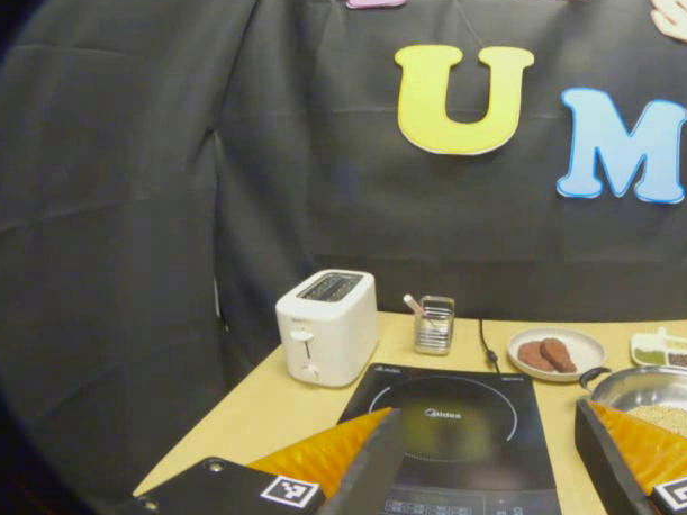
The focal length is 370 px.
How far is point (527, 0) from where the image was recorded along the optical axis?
626 mm

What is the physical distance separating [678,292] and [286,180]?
3.876ft

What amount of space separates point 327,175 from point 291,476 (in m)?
0.906

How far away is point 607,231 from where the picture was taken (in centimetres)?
70.8

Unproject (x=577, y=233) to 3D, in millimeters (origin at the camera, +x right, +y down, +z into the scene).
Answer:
(568, -64, 742)

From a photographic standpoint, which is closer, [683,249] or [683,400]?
[683,400]

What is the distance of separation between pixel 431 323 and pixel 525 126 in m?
0.576

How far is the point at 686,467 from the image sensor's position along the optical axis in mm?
55

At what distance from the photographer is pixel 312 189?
97.8 cm

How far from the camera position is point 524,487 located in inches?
11.80

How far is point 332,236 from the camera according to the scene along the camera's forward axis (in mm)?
992

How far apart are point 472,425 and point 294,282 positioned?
73.7 cm

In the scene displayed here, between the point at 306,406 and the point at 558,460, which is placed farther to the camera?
the point at 306,406

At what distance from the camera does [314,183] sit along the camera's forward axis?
97.1cm

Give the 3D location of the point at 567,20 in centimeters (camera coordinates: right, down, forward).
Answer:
(49.9, -71.1, 60.1)

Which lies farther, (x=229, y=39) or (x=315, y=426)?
(x=229, y=39)

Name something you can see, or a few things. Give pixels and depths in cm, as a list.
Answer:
- cooktop (459, 430): 43.3 cm
- pot (672, 390): 39.5 cm

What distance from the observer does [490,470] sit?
1.123 ft
